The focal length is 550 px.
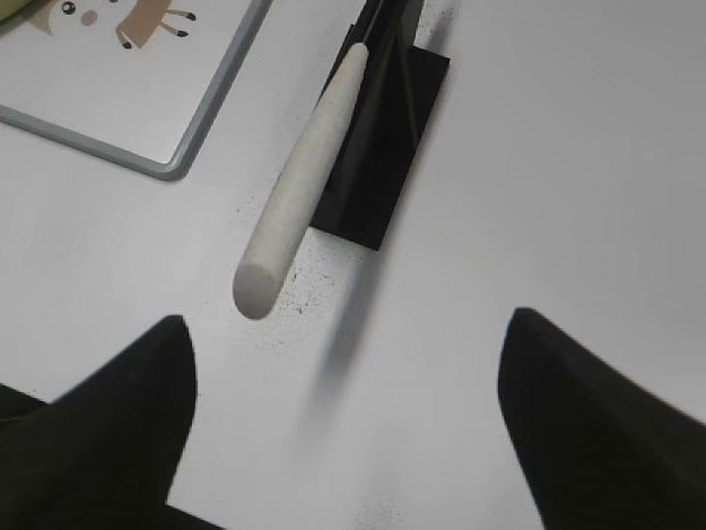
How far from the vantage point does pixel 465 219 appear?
373 mm

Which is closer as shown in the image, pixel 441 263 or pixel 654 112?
pixel 441 263

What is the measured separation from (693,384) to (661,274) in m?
0.071

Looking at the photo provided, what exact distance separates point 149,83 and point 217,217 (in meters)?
0.109

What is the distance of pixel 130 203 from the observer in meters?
0.367

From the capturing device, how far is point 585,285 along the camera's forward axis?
1.197 ft

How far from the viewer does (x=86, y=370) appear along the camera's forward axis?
34.0 centimetres

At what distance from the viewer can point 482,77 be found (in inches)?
15.70

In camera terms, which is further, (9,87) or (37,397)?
(9,87)

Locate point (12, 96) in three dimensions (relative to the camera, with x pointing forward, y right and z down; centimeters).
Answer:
(37.6, -23.1, -11.4)

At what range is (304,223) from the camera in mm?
218

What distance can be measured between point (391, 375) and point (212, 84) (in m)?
0.232

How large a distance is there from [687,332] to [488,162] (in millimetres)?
168

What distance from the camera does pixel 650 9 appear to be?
41.6 cm

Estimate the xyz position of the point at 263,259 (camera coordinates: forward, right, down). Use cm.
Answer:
(20.8, -3.3, -0.2)

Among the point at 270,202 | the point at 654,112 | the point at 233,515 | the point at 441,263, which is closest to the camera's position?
the point at 270,202

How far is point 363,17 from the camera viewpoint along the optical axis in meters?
0.263

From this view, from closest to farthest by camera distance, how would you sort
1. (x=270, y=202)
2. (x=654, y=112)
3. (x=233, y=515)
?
(x=270, y=202)
(x=233, y=515)
(x=654, y=112)

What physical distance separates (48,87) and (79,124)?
37 millimetres

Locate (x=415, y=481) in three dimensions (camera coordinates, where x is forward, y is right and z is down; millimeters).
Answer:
(333, 36, 127)

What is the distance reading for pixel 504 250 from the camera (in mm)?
369

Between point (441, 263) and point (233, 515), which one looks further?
point (441, 263)

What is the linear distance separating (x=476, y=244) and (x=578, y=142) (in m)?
0.108
